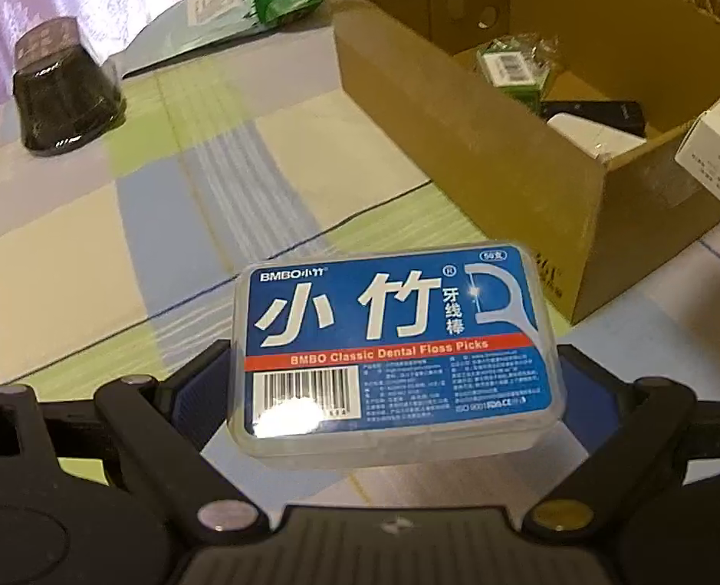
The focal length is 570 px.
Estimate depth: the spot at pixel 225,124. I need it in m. It's 0.525 metres away.
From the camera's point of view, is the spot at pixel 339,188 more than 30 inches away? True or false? false
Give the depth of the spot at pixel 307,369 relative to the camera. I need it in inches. Close to 5.3 inches.
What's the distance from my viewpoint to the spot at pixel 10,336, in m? It's roughly 0.389 metres from the lens.
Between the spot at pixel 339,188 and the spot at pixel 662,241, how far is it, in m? Estimated: 0.250 metres.
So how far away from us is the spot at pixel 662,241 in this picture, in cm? Roughly 33.1 centimetres.
